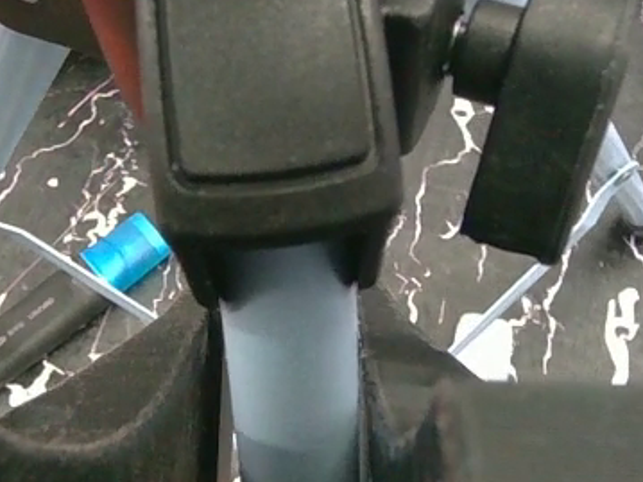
(1) Compute the depth of the spot at pixel [190, 362] in camera coordinates. Answer in mm. Return JSON.
Solution: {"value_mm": 100}
(2) Compute the depth of the spot at pixel [276, 384] in camera coordinates. Answer in mm. Return JSON.
Solution: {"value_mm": 94}
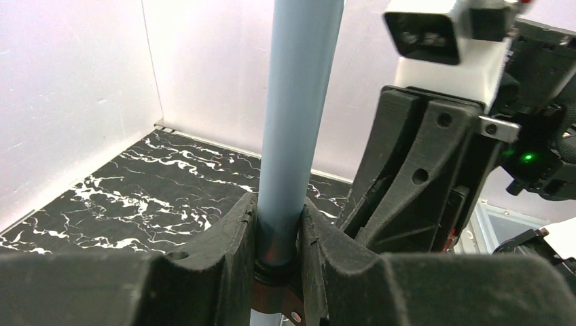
(3) Compute the depth of the spot at pixel [420, 103] in camera coordinates. Answer in mm. Return JSON.
Solution: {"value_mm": 170}
(4) Compute the depth of the spot at pixel [199, 208] in camera coordinates. Answer in mm. Return JSON.
Solution: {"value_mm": 544}
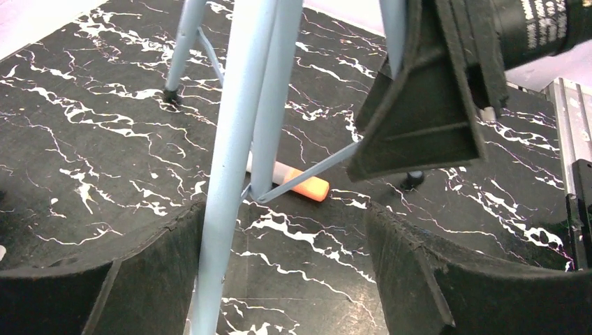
(5) Compute the depth of the spot at pixel [374, 227] in camera coordinates. Answer in mm. Return JSON.
Solution: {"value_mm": 131}
(6) Compute the depth of the spot at pixel [197, 218] in camera coordinates. Answer in mm. Return JSON.
Solution: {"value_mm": 131}
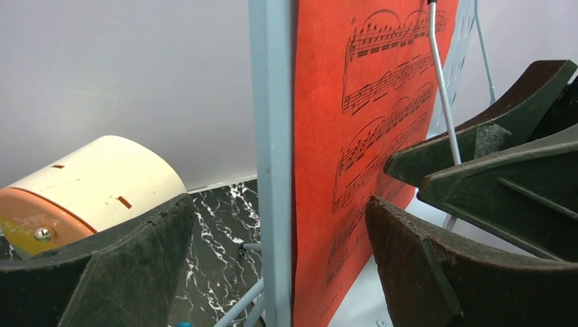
(7) Compute the depth of the spot at pixel [369, 112] in camera coordinates. Answer in mm. Return JSON.
Solution: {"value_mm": 128}
(8) Compute the depth of the spot at pixel [450, 22] in camera coordinates. Answer in mm. Return JSON.
Solution: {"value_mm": 204}
